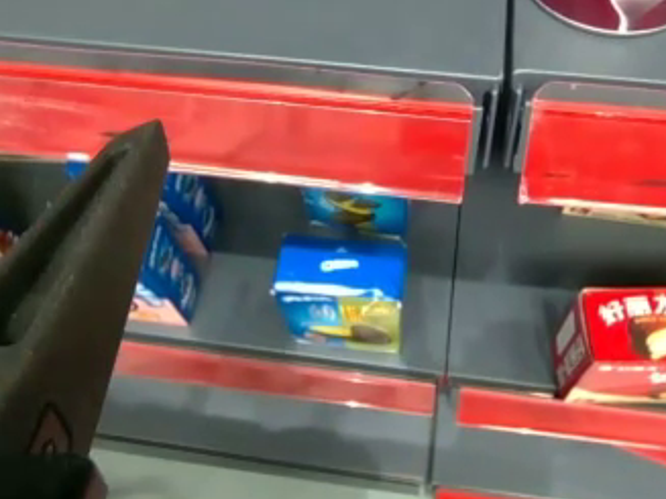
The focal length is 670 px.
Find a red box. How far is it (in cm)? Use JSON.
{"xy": [648, 339], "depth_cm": 47.8}
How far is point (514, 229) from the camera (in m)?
0.648
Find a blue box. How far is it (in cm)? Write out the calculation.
Pixel: (339, 278)
Endpoints: (273, 287), (401, 297)
Span in the image = √((401 - 273)² + (297 - 287)²) = 128 px
Real span ≈ 9.6 cm
Distance from the camera = focal length · real span / span in the image = 670 · 9.6 / 128 = 50.2 cm
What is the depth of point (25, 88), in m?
0.251
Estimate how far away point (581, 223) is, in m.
0.644
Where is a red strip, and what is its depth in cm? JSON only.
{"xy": [497, 410], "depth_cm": 57.9}
